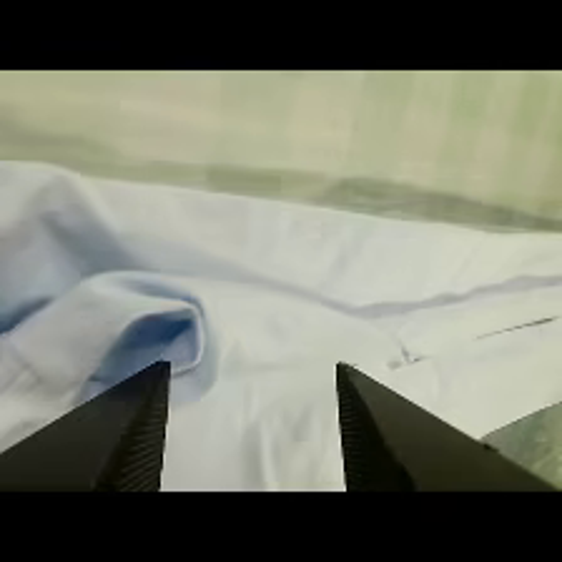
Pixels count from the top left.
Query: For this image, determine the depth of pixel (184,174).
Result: 21.8cm.
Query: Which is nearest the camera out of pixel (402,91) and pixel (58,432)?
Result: I'd say pixel (58,432).
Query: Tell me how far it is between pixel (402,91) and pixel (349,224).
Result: Close to 6.7cm.
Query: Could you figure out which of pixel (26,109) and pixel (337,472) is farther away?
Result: pixel (337,472)
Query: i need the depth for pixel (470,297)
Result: It's 41.0cm away.
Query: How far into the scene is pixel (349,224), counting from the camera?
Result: Close to 29.2cm.
